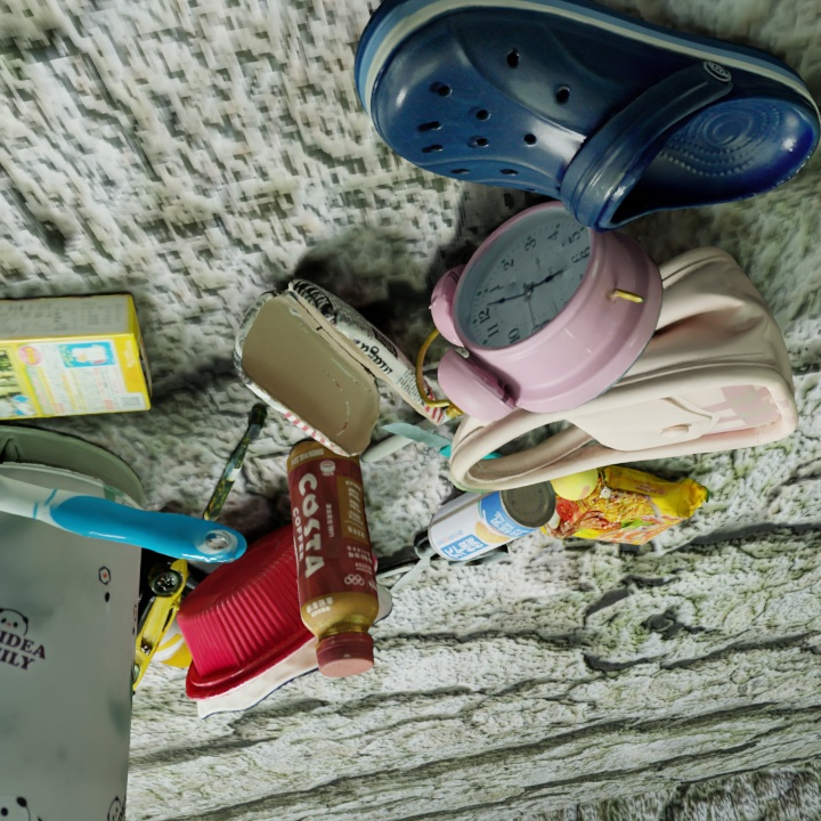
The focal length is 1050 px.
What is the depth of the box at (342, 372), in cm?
66.2
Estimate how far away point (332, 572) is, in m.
0.75
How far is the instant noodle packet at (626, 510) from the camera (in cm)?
95.9
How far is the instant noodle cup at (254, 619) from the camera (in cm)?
87.7
